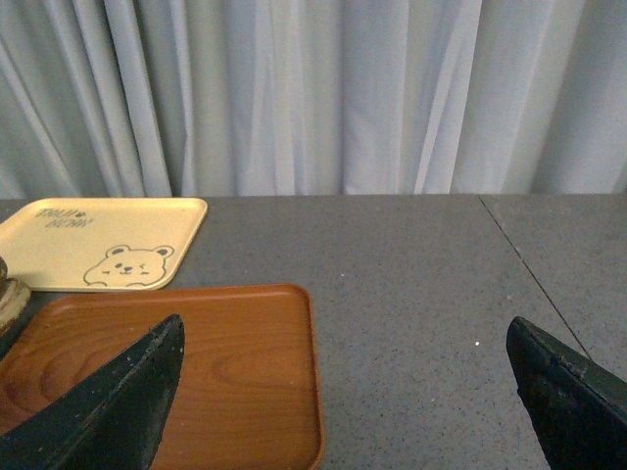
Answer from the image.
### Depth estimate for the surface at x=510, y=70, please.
550 millimeters

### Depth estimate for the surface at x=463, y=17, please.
496 millimeters

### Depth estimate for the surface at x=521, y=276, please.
499 millimeters

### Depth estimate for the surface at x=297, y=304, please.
458 millimeters

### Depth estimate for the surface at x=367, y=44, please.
530 millimeters

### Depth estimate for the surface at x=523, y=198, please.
681 millimeters

